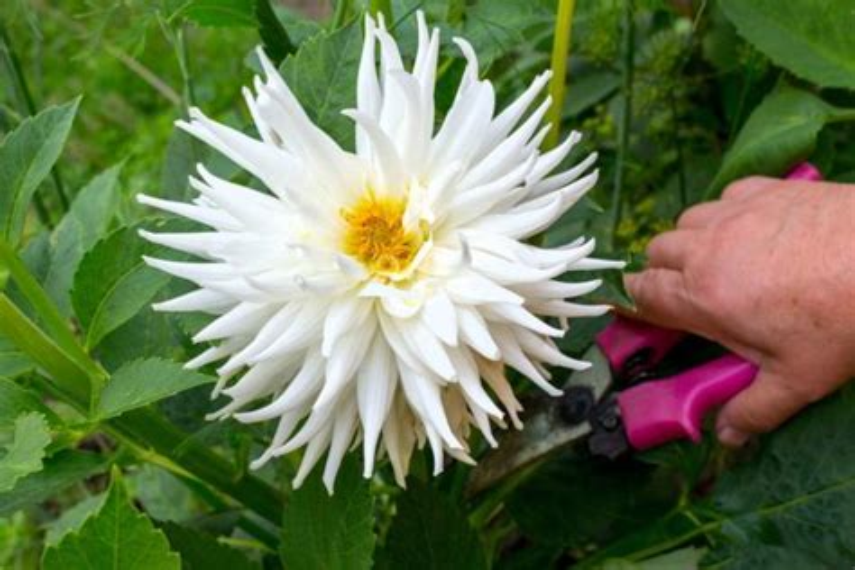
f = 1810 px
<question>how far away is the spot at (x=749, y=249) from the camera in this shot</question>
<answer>Maybe 76.4cm.</answer>
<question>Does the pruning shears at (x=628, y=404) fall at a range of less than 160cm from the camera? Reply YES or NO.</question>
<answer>YES</answer>
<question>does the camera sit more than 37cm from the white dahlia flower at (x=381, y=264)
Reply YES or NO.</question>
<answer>YES</answer>
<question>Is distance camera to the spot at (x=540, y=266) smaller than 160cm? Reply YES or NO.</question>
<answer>YES</answer>
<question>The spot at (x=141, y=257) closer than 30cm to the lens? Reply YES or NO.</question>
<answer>NO</answer>
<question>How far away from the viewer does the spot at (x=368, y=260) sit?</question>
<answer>The depth is 66.5cm.</answer>
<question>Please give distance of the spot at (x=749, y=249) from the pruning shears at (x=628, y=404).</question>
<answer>My estimate is 8.9cm.</answer>
